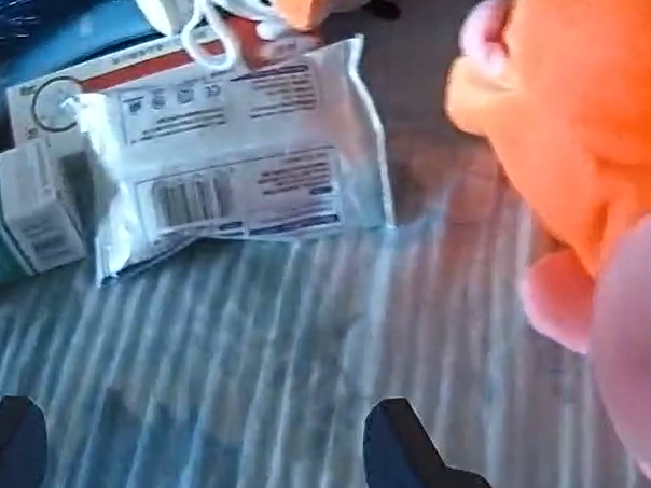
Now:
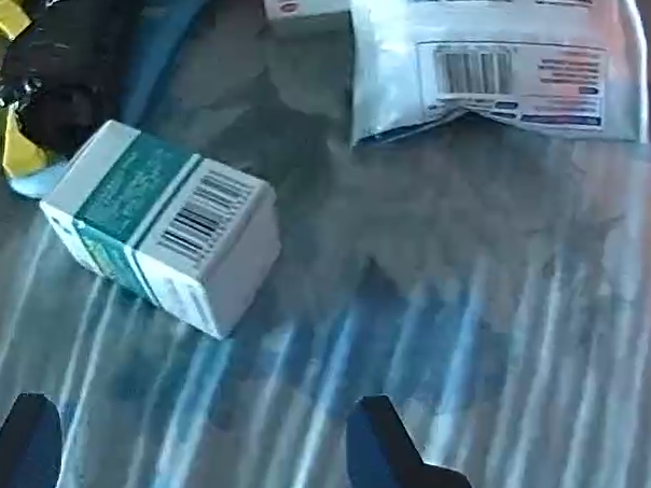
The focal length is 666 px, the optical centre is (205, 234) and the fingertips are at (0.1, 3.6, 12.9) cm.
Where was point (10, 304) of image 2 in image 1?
out of view
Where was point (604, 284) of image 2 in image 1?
[340, 384]
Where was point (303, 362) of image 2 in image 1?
[50, 486]
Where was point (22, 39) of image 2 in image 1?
out of view
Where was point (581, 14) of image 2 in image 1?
[302, 117]
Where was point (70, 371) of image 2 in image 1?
out of view
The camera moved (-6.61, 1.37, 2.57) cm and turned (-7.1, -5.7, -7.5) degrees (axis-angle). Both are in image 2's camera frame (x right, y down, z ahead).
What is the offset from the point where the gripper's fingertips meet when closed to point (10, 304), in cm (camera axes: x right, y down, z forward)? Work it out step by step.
Match in image 1: out of view, so can't triangulate
Depth by eye ≈ 21.8 cm
Right of the camera ≈ -6.6 cm
Down from the camera ≈ 2.4 cm
From the fingertips = (right, down, depth) - fingertips = (-6.6, 2.4, 21.8) - (0.1, 3.6, 12.9) = (-6.7, -1.2, 8.9) cm
Between the fingers? no
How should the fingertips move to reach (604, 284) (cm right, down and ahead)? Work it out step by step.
Match in image 1: (340, 384)
Lens distortion: too large to triangulate
Depth by eye ≈ 18.1 cm
Right of the camera ≈ 12.5 cm
Down from the camera ≈ 1.6 cm
From the fingertips = (right, down, depth) - fingertips = (12.5, 1.6, 18.1) - (0.1, 3.6, 12.9) = (12.4, -2.0, 5.2) cm
Between the fingers? no
